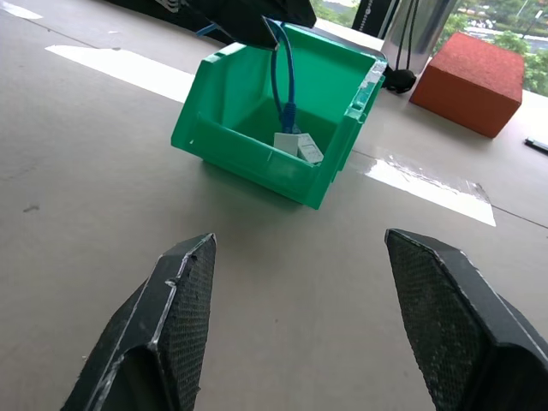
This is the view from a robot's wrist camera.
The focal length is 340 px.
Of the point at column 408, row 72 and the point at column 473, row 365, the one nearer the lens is the point at column 473, row 365.
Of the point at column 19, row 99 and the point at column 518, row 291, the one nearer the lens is the point at column 518, row 291.
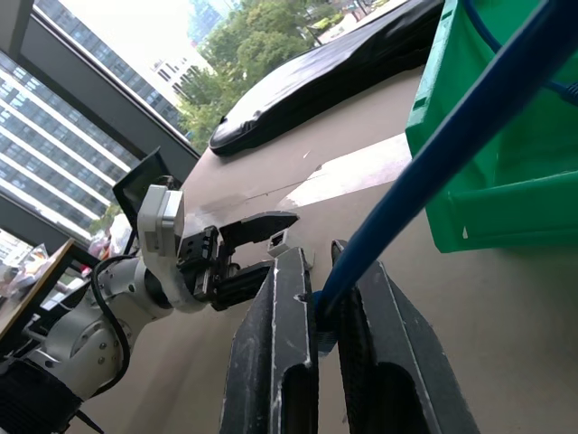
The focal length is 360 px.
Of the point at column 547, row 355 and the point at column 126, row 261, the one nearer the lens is the point at column 547, row 355.
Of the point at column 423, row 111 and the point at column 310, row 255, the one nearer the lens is the point at column 423, row 111.
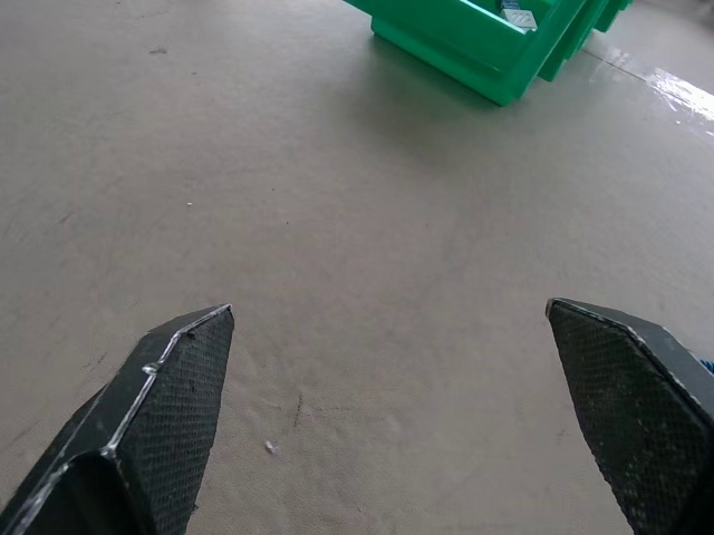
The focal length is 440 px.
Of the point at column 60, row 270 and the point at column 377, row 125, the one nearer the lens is the point at column 60, row 270.
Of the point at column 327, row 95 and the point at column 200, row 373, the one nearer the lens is the point at column 200, row 373.
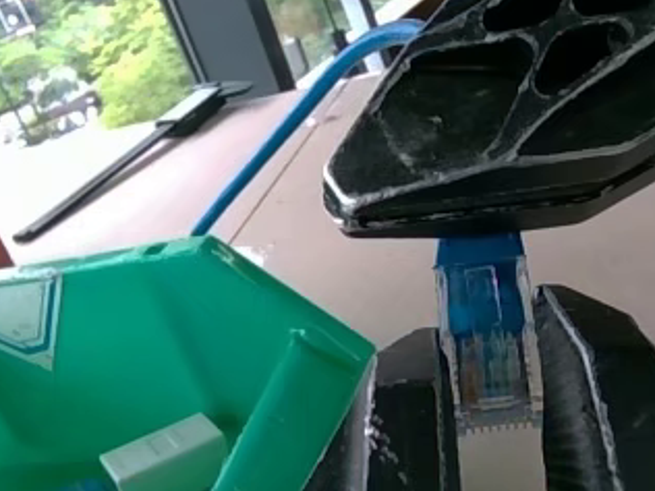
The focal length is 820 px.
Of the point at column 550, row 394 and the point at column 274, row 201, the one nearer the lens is the point at column 550, row 394.
